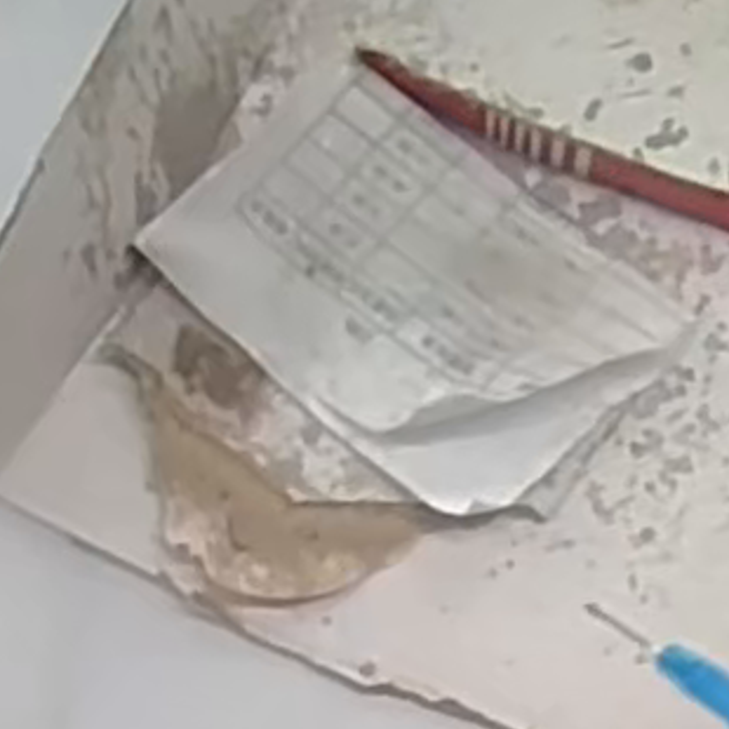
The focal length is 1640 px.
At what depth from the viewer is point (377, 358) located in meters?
0.365

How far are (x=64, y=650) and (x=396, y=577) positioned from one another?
7.2 cm

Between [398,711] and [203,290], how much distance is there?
0.335 ft

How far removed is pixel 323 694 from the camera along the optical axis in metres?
0.346

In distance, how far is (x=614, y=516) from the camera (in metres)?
0.359

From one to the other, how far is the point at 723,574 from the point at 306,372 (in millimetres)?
100

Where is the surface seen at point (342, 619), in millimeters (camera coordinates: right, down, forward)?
(-5, 54, 351)

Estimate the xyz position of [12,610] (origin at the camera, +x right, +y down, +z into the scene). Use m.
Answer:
(-0.075, 0.053, 0.351)

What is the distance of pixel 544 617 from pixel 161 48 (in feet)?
0.488

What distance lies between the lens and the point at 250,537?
0.354 metres

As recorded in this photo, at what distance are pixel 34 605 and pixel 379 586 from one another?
2.92 inches

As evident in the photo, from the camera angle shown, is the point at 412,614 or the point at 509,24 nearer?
the point at 412,614

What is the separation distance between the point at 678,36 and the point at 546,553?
5.28 inches

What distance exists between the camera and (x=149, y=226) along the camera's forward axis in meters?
0.369

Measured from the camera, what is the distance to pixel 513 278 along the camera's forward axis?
0.372 metres

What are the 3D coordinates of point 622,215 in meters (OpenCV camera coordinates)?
(0.060, -0.035, 0.383)

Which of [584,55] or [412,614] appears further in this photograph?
[584,55]

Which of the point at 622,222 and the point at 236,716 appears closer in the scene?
the point at 236,716

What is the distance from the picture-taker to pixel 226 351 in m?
0.367

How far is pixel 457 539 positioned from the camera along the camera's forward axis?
356 millimetres

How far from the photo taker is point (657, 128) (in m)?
0.393
